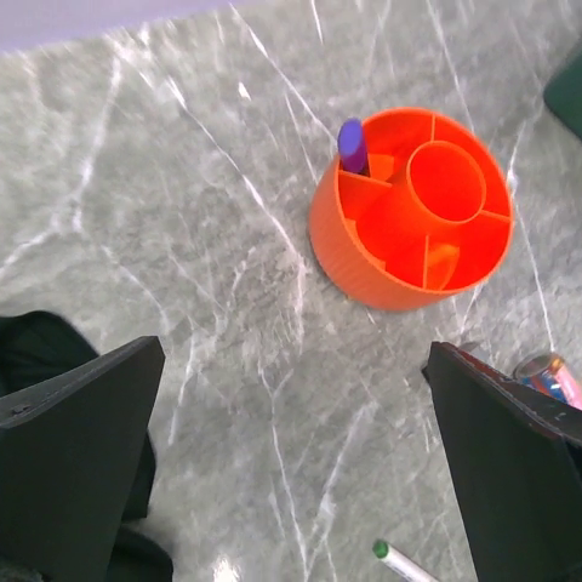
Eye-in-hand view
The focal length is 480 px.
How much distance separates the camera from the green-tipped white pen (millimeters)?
~368mm
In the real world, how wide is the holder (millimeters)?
~162mm
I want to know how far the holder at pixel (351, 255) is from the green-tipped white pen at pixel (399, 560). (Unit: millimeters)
~242mm
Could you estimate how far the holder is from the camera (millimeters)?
~337mm
